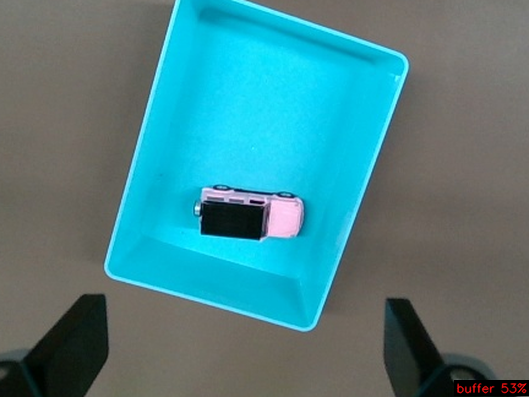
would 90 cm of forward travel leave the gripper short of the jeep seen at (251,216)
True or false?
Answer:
false
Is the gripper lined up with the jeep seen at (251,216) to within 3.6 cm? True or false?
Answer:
false
